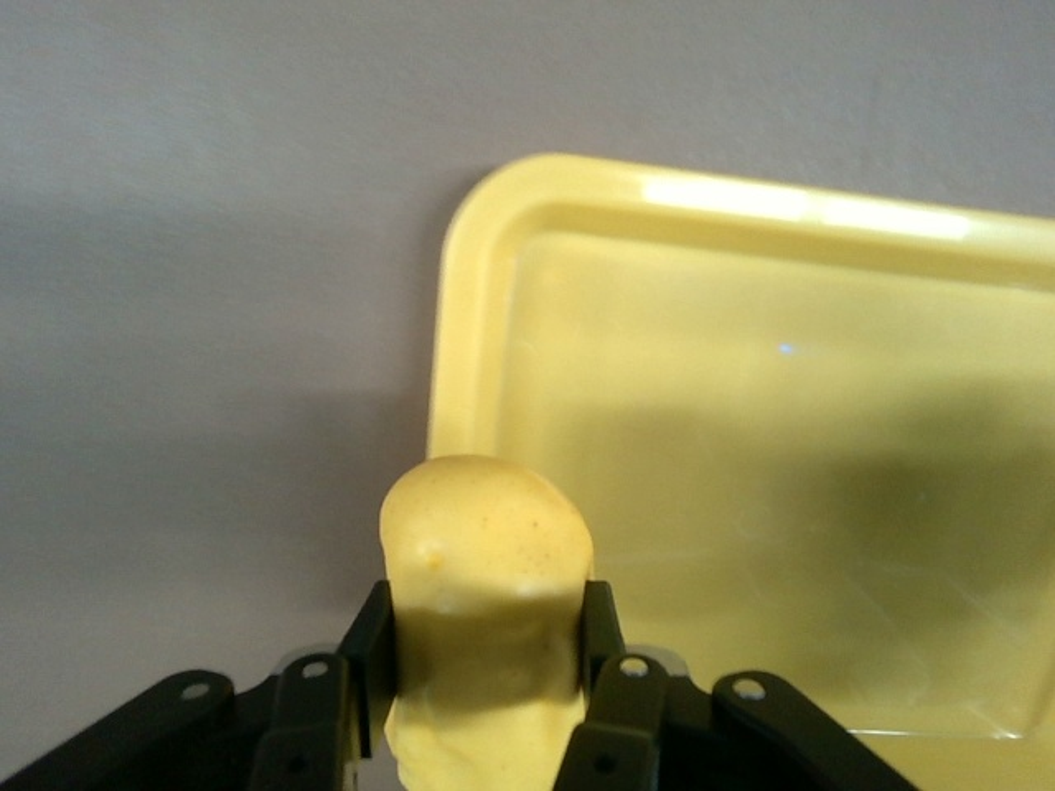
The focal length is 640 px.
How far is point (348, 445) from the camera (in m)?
0.25
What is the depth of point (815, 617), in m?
0.28
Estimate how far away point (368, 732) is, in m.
0.12
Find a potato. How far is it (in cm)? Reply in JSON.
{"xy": [487, 552], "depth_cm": 12.8}
